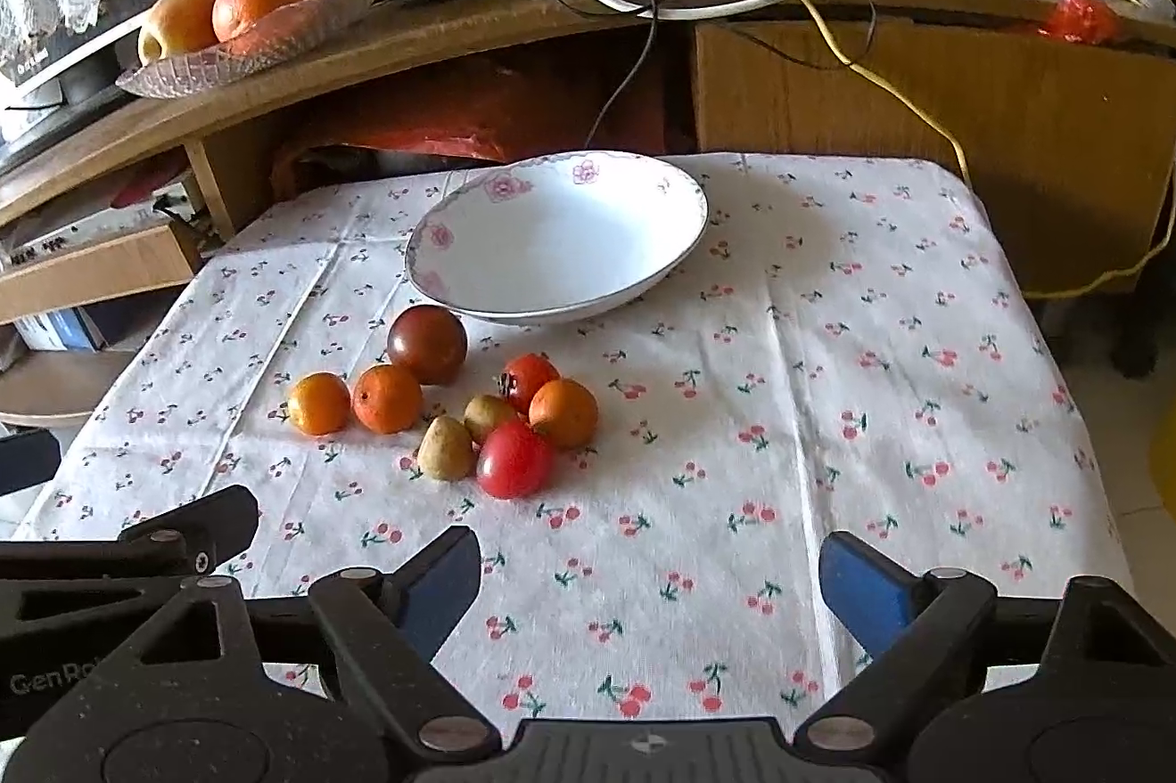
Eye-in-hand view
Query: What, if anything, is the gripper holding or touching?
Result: The gripper is open and is not holding anything.
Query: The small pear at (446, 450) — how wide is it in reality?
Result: 25 mm
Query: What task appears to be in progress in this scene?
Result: The task appears to be picking up the small items of produce from the table and placing them in the empty dish.
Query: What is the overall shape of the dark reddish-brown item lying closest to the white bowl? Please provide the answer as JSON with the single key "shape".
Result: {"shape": "round"}
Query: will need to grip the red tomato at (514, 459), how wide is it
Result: 30 mm
